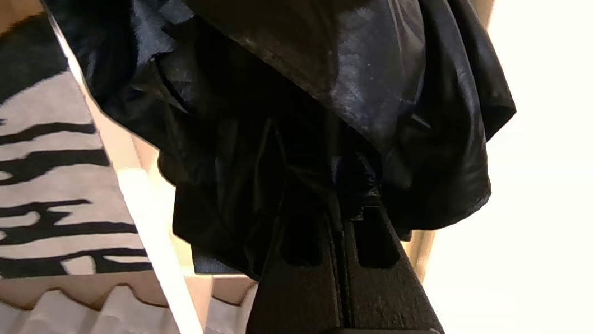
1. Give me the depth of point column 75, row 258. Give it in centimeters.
84.3
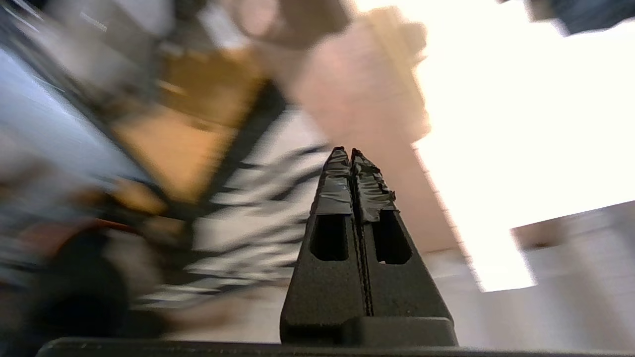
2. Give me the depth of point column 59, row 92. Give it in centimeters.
23.0
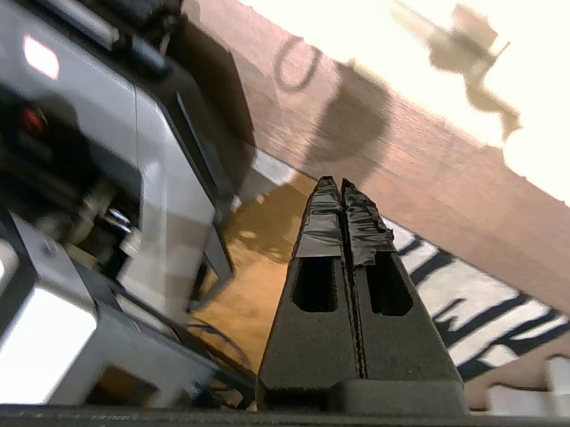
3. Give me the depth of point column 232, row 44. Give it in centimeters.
57.4
